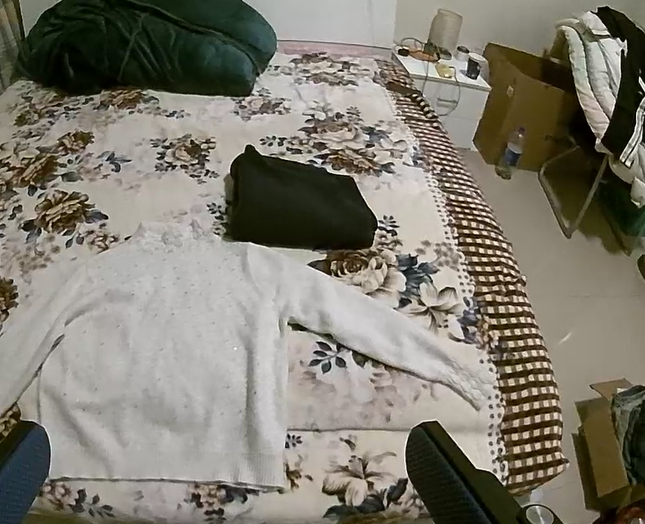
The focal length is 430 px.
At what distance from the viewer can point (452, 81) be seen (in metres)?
1.82

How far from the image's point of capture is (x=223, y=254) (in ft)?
2.94

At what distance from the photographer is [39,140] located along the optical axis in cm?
108.9

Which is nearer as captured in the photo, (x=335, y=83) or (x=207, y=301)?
(x=207, y=301)

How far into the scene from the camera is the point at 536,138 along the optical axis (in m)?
2.04

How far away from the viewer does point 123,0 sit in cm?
121.2

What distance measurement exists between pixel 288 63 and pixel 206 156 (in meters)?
0.75

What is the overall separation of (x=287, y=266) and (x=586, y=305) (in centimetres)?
154.1

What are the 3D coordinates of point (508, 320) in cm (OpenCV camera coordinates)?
(42.8, 12.1, 89.0)

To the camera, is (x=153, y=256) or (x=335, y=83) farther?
(x=335, y=83)

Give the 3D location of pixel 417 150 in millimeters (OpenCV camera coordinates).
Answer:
(305, -344, 1269)

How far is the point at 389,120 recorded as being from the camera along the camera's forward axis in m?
1.38

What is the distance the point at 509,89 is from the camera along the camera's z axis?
6.186 ft

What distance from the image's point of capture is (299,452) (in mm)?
672

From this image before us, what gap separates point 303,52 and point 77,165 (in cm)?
113.8

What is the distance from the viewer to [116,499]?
56.5 cm

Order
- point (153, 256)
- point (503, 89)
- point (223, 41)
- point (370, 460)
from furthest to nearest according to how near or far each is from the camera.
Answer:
point (503, 89)
point (223, 41)
point (153, 256)
point (370, 460)

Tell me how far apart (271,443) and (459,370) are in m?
0.39

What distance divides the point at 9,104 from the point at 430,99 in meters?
1.83

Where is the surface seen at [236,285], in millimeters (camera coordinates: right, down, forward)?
(-173, 48, 845)

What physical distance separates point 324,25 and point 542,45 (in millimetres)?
1341

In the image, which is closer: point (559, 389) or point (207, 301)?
point (207, 301)

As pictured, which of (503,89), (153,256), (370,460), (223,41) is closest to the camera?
(370,460)
